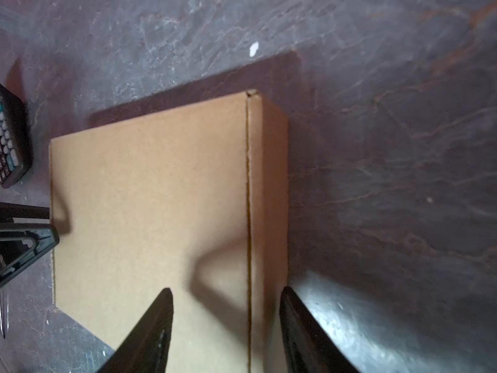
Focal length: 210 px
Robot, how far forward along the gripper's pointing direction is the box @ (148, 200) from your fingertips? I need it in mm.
Roughly 40 millimeters.
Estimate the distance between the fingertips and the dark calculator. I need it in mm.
approx 431 millimeters
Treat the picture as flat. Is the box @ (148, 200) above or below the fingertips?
In the picture, the box @ (148, 200) is above the fingertips.
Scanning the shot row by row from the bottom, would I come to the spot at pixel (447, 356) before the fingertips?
Yes.
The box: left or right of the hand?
The box? left.
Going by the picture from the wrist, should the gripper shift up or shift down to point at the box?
Go up to aim at the box.
